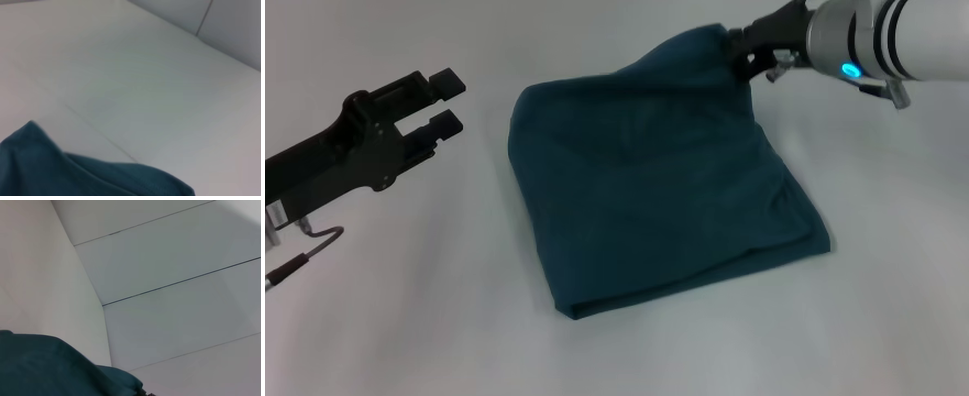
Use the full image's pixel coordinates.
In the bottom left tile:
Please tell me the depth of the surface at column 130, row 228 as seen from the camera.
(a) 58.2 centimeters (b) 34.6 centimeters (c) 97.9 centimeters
c

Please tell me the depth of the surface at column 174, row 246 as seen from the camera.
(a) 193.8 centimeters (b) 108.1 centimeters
b

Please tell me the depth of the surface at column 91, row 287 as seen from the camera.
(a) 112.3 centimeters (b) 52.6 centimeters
a

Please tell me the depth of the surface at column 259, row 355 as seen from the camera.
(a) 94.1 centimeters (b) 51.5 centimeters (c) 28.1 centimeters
a

